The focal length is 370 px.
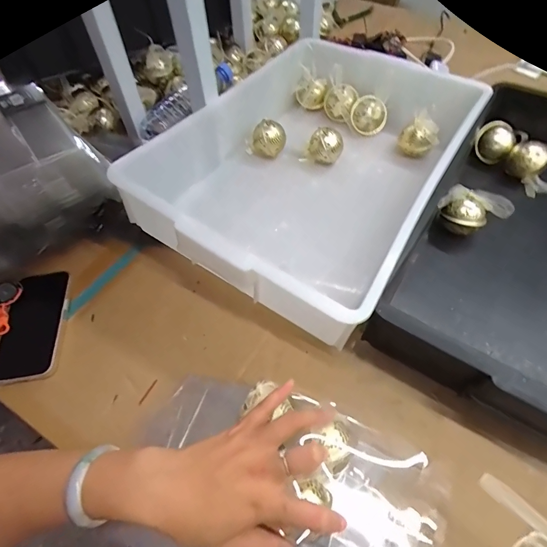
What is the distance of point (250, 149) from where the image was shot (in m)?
0.611

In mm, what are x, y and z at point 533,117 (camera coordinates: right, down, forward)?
(422, -254, 603)

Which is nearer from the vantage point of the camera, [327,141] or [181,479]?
[181,479]

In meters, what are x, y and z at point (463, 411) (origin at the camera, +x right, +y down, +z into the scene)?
(0.205, 0.149, 0.400)

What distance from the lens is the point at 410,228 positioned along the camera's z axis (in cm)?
40.8

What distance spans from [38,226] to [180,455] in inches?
13.40

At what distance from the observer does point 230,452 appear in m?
0.296

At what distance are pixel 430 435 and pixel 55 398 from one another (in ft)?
1.342

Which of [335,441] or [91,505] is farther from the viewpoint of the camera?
[335,441]

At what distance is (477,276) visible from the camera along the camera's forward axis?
50.5 cm

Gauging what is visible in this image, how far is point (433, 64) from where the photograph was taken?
2.391 feet

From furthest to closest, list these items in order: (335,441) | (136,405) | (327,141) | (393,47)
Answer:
(393,47)
(327,141)
(136,405)
(335,441)

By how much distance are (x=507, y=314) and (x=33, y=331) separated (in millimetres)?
585

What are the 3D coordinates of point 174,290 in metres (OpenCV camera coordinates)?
(-0.130, 0.022, 0.488)

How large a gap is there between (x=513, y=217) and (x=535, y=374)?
263 millimetres

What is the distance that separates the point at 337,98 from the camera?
0.667 metres

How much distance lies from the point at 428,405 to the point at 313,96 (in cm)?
57.0

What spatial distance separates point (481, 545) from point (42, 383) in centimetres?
47.2

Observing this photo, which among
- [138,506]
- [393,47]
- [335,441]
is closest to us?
[138,506]

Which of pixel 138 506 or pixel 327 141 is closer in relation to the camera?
pixel 138 506

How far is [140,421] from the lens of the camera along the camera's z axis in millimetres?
395

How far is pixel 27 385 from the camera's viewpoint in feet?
1.383

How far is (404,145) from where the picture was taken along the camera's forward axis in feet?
2.045
